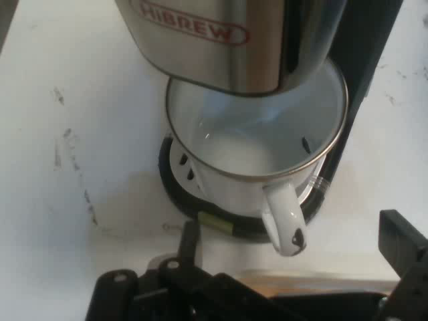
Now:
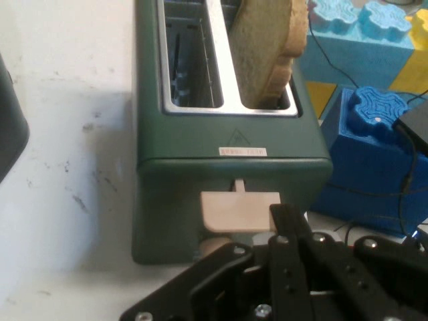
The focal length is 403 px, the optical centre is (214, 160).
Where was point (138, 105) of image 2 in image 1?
out of view
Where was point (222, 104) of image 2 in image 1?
out of view
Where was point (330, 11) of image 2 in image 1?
out of view
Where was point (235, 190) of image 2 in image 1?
out of view
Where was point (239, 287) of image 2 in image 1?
moved
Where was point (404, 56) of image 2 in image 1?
out of view
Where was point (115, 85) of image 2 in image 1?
out of view
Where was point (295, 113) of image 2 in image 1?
out of view
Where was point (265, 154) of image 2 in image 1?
out of view
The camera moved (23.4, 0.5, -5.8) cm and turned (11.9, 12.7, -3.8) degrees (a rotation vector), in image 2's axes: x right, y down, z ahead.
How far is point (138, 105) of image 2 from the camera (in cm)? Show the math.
In image 1: out of view, so can't triangulate
Depth ≈ 26.8 cm
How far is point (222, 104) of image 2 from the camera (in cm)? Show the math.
In image 1: out of view, so can't triangulate
Depth ≈ 27.4 cm
